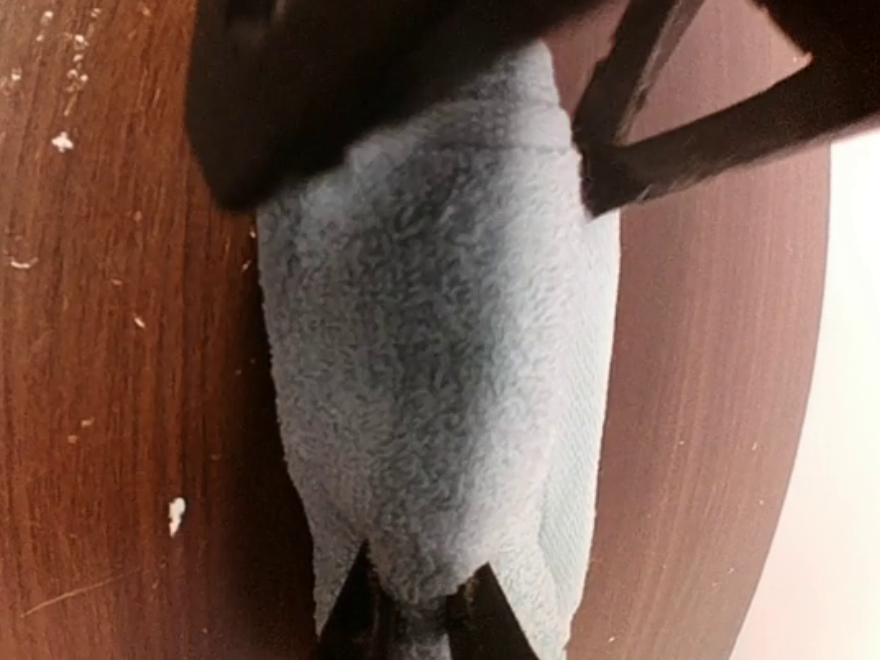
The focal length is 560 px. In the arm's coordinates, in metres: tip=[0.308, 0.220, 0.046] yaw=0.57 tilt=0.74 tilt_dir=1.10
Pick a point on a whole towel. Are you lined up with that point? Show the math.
Whole towel: pixel (440, 273)
Spot straight below the gripper: (324, 491)
Offset right in the picture ≈ -0.009 m, after correcting for the viewing angle (in raw pixels, the point is right of the landing spot)
Offset up in the picture ≈ 0.054 m
Picture right, in the arm's axes = (cos(yaw), sin(yaw)) = (cos(0.57), sin(0.57)) = (0.842, 0.540)
Picture up, in the arm's axes = (-sin(yaw), cos(yaw)) = (-0.540, 0.842)
Move = offset right · picture right + offset up · picture up = -0.009 · (0.842, 0.540) + 0.054 · (-0.540, 0.842) = (-0.037, 0.041) m
New position = tip + move = (0.308, 0.220) + (-0.037, 0.041) = (0.271, 0.261) m
Distance to move = √((-0.037)² + 0.041²) = 0.055 m
Lined up (within 0.02 m)? 0.055 ≥ 0.02, so no
